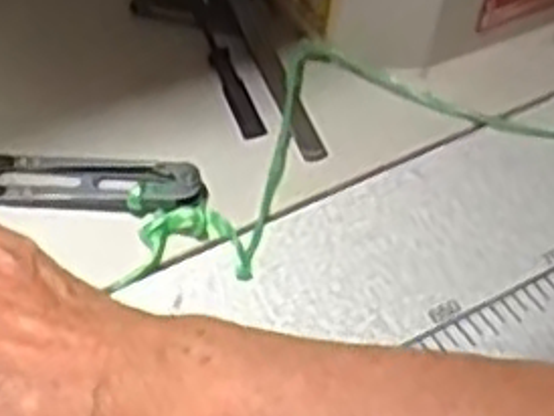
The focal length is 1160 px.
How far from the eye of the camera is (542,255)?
407mm

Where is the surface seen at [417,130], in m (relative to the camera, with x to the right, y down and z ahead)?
(0.054, -0.030, 0.444)

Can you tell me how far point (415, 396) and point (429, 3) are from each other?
18.5 centimetres

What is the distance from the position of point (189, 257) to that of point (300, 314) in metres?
0.043

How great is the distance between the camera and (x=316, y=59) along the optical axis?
1.507ft

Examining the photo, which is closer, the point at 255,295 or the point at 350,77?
the point at 255,295

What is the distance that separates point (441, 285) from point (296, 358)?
0.306 ft

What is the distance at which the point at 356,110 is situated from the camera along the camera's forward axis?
17.47 inches

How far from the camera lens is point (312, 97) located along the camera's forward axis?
0.450m

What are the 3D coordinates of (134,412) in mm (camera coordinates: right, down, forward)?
(-39, 56, 311)

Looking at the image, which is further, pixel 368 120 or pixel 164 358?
pixel 368 120

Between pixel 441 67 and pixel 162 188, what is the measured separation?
0.425 ft

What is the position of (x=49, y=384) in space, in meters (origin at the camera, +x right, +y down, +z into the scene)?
(-0.062, 0.048, 0.312)

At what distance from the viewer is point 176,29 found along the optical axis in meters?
0.460

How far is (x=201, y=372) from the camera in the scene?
0.317 m

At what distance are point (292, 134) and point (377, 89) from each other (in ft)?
0.136

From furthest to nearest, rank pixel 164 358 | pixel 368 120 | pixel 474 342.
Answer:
pixel 368 120 → pixel 474 342 → pixel 164 358

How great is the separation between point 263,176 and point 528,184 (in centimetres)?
9.7

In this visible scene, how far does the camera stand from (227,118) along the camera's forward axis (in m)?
0.434

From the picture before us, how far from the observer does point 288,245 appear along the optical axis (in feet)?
1.317

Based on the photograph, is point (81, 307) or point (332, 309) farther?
point (332, 309)

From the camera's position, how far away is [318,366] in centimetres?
31.8

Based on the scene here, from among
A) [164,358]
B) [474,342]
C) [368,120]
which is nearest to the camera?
[164,358]
